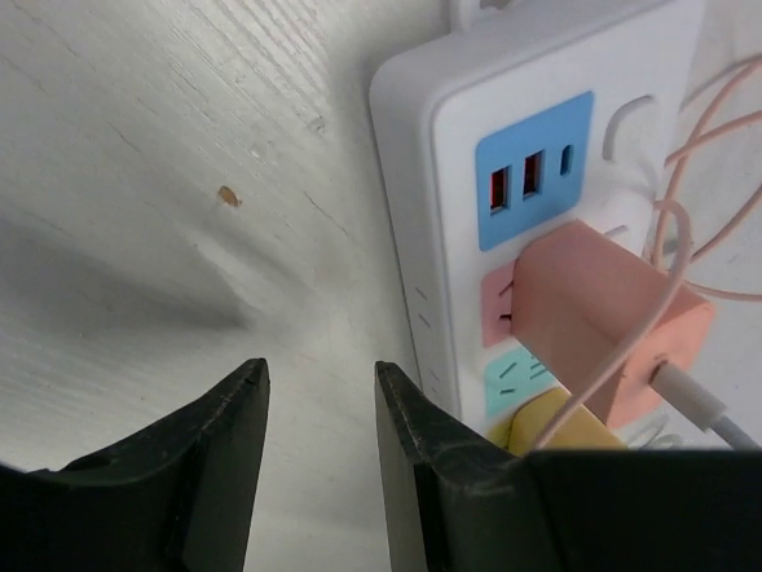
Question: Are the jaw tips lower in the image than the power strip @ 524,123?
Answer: Yes.

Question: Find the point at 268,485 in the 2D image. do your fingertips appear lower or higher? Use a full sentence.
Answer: The fingertips are higher in the 2D image.

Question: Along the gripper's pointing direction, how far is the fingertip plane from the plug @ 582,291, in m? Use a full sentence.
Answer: Ignoring sideways offset, the plug @ 582,291 is ahead of the fingertips along the gripper's pointing direction by 0.006 m.

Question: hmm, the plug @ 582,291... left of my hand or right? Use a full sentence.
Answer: The side of the gripper that the plug @ 582,291 is on is the right.

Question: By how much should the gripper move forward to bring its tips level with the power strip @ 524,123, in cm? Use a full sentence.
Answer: Along the tool axis, the power strip @ 524,123 sits beyond the tool tip by 2.6 cm.

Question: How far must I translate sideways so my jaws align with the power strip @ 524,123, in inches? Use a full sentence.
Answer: The left/right displacement of the power strip @ 524,123 relative to the tool tip is 1.9 in to the right.

